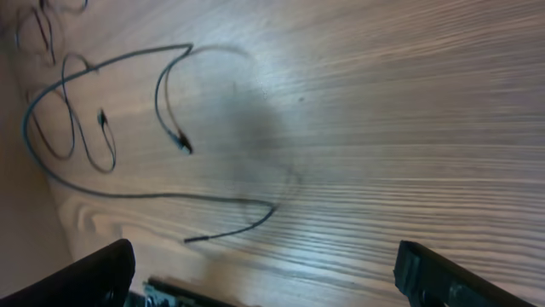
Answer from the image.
<question>Camera-to-point at (344, 149) range?</question>
<answer>310 millimeters</answer>
<question>Tell me how far into the scene the point at (138, 291) sits, measured from the camera.</question>
<answer>650 millimeters</answer>
<question>From the point at (344, 149), how far is the point at (143, 199)?</question>
<answer>419 millimeters</answer>
<question>Measure how far the point at (230, 32) and the point at (356, 127) are from each other.</question>
<answer>199 millimeters</answer>
<question>Need depth of the point at (230, 32) from the camera.</question>
<answer>352 millimeters</answer>
<question>The point at (290, 130) or the point at (143, 199): which one is nearer the camera?</question>
<answer>the point at (290, 130)</answer>
<question>Is the distance from the camera to the point at (507, 112) greater than the distance to the point at (356, 127)?</question>
<answer>no</answer>
